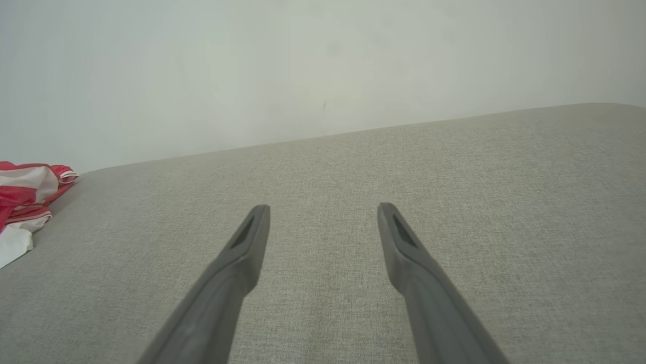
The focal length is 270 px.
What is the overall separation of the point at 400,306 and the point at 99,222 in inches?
14.58

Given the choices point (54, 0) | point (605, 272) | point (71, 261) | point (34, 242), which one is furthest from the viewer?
point (54, 0)

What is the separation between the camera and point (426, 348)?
5.9 cm

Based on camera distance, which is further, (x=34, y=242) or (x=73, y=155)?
(x=73, y=155)

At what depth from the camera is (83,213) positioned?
1.197 ft

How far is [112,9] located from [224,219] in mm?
520

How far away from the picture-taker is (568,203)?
200mm

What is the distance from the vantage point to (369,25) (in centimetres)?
46.7

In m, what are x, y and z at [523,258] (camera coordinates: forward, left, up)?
(0.171, -0.137, -0.052)

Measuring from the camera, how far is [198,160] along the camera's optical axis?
445mm

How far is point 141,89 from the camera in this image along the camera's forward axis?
1.961ft

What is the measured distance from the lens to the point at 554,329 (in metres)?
0.13

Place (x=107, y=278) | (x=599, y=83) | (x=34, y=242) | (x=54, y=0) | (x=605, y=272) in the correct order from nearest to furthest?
(x=605, y=272)
(x=107, y=278)
(x=34, y=242)
(x=599, y=83)
(x=54, y=0)

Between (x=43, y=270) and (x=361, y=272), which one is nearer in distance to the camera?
(x=361, y=272)

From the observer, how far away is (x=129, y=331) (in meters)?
0.20

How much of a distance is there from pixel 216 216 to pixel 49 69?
2.150ft

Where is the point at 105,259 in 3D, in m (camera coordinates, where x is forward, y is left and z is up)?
(0.268, 0.221, -0.079)

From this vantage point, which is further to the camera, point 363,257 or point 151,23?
point 151,23

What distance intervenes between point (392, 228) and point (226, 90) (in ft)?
1.85

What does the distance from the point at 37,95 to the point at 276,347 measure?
0.87m

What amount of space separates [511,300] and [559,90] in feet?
1.63

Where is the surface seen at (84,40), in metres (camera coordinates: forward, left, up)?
(0.557, 0.481, 0.286)

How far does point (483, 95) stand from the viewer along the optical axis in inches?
19.35
